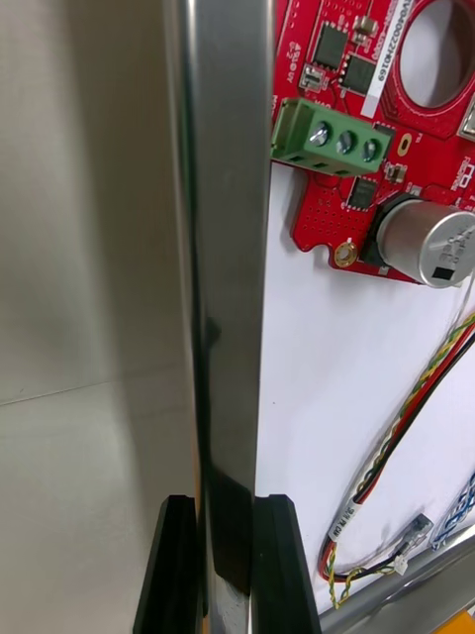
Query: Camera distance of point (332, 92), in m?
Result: 0.094m
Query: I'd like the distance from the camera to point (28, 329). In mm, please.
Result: 87mm
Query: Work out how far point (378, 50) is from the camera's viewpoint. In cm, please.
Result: 9.3cm
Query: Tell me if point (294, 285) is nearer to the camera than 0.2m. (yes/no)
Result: yes
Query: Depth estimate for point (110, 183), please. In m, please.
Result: 0.081m
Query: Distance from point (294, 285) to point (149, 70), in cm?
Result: 7.2cm
